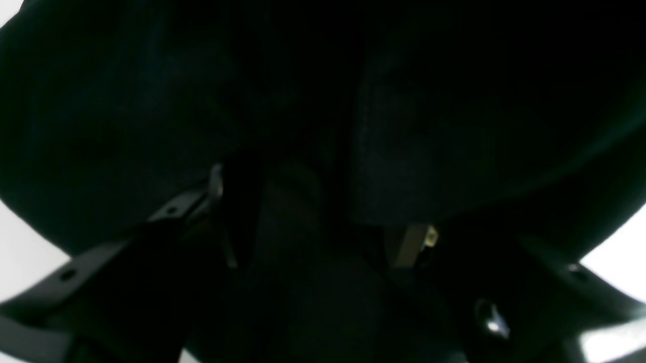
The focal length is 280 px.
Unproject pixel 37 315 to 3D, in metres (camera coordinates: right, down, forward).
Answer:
(-0.047, 0.022, 0.045)

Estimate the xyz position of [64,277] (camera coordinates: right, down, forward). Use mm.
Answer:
(-50, 19, 53)

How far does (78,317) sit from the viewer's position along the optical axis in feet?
0.161

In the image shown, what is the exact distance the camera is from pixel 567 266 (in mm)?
54

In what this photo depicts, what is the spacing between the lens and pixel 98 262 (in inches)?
2.23

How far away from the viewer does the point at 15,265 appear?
0.414 ft

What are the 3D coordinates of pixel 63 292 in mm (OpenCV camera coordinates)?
(-46, 20, 49)

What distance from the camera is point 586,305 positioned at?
46mm

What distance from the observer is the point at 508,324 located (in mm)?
62

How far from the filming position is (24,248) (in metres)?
0.123

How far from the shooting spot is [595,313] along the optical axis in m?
0.045

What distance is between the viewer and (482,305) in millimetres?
69
